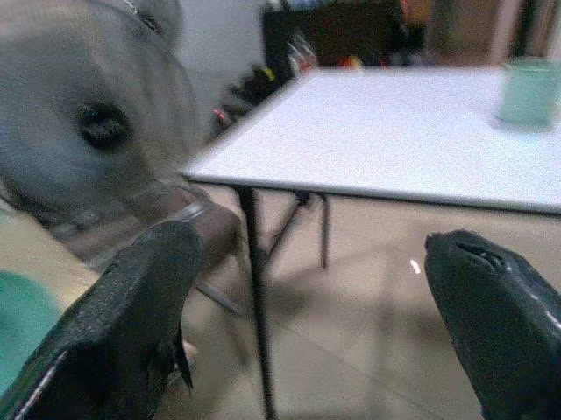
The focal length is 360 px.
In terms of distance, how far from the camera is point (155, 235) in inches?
3.26

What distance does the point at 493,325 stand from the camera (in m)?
0.071

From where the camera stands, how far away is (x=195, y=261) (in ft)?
0.288

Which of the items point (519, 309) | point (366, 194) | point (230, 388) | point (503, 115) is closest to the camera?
point (519, 309)

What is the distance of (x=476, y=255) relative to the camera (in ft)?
0.249

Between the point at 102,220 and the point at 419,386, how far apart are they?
0.873 m

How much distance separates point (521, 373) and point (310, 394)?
2.912ft

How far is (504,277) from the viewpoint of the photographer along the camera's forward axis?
0.069m

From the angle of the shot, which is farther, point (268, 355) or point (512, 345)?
point (268, 355)

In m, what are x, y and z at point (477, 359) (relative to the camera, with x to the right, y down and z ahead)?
(0.042, 0.032, 0.076)

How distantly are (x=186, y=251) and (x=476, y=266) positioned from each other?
64mm

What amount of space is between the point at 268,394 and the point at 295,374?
0.456 ft

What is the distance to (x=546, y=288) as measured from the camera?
64mm

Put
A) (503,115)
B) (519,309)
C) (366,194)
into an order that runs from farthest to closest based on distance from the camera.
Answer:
(503,115), (366,194), (519,309)

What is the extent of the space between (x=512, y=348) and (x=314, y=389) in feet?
2.928

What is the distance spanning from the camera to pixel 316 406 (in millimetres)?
829

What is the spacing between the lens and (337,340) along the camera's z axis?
96.6 cm

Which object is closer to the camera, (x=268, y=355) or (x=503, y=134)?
(x=503, y=134)

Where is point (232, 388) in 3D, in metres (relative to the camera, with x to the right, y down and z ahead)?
(-0.127, 0.449, 0.886)

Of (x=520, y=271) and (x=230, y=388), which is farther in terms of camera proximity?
(x=230, y=388)

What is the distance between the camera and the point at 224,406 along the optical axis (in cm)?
86.0

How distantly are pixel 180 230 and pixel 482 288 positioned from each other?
69 millimetres

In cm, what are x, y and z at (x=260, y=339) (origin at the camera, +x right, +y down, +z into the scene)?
(-4.6, 26.3, 71.7)
